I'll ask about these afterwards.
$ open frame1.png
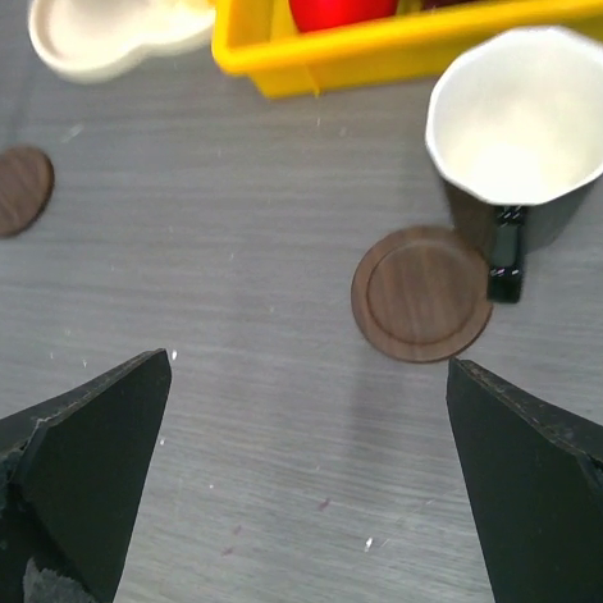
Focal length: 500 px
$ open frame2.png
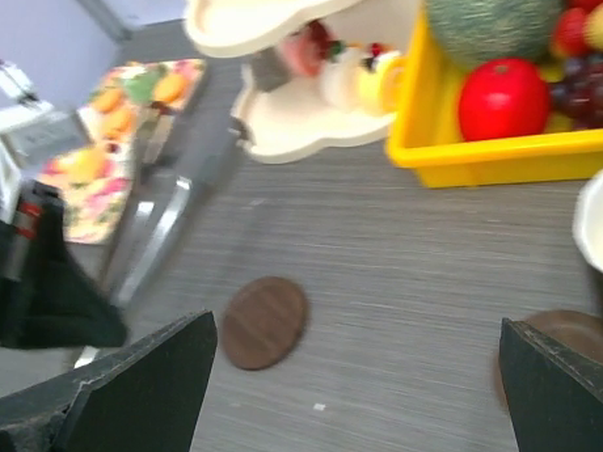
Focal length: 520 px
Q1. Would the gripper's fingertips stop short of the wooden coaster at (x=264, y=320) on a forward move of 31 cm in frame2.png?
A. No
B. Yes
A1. A.

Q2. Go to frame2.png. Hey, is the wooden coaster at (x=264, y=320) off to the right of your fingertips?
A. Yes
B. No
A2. B.

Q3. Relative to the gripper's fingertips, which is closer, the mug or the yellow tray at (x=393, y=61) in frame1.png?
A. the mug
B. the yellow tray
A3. A.

